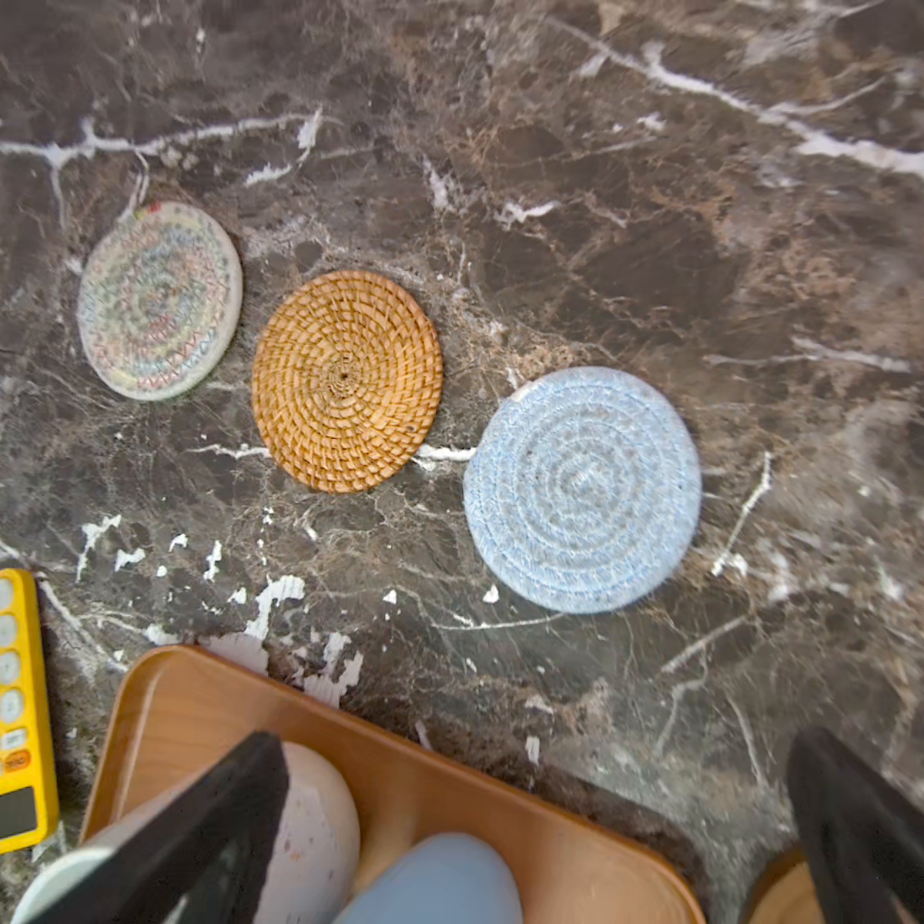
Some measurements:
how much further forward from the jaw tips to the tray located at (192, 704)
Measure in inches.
I'd say 5.2 in.
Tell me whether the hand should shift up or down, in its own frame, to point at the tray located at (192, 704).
To aim directly at the tray located at (192, 704), the end effector must shift, in its own frame, down.
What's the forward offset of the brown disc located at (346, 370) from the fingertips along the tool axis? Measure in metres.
The brown disc located at (346, 370): 0.197 m.
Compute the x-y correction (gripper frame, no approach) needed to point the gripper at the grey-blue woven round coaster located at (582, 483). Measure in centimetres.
In the gripper frame, pointing the fingers straight at the grey-blue woven round coaster located at (582, 483) calls for a shift of 2.4 cm to the right and 2.7 cm down.
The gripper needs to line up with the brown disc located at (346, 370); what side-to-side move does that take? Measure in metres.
Just about 0.093 m to the left.
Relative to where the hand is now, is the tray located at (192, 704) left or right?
Left, I think.
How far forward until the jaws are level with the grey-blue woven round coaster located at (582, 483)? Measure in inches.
The grey-blue woven round coaster located at (582, 483) is 5.7 in ahead.
